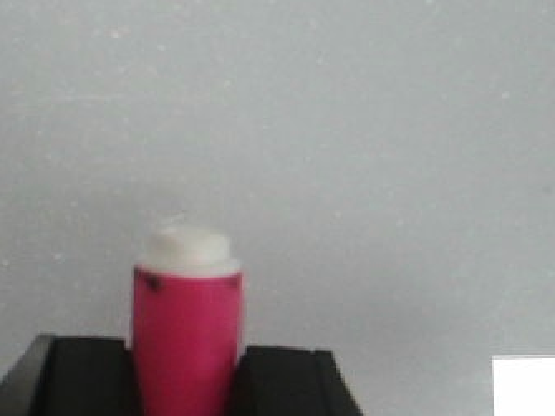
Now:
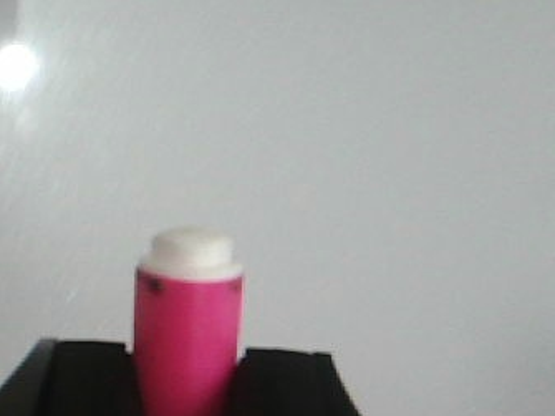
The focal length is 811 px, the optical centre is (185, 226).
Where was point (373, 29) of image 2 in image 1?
out of view
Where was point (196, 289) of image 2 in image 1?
moved
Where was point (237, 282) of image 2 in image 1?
moved
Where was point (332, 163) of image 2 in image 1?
out of view
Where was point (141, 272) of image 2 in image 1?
moved
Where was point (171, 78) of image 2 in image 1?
out of view
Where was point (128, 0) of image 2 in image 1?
out of view
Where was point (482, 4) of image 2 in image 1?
out of view
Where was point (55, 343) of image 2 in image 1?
on the gripper
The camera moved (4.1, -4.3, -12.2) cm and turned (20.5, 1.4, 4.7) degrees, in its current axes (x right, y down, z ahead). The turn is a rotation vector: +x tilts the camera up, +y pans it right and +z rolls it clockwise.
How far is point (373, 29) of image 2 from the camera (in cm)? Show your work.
Match in image 1: out of view, so can't triangulate
Depth ≈ 26.7 cm
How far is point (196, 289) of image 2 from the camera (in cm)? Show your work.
Match in image 1: it moved, so can't triangulate
Depth ≈ 10.3 cm
